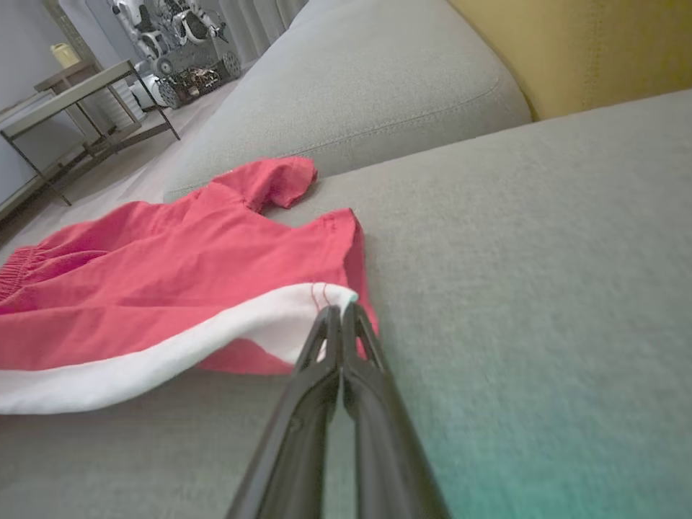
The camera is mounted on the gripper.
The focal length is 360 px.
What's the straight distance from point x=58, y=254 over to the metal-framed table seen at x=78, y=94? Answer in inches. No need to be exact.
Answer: 80 inches
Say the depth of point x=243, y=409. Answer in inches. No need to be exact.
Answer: 6 inches
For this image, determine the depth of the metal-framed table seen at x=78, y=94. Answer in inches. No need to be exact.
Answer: 69 inches
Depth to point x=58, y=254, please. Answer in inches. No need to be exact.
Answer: 10 inches
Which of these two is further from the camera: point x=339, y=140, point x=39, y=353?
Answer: point x=339, y=140
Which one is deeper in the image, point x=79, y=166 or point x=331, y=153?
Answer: point x=79, y=166
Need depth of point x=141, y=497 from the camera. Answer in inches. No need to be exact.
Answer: 5 inches
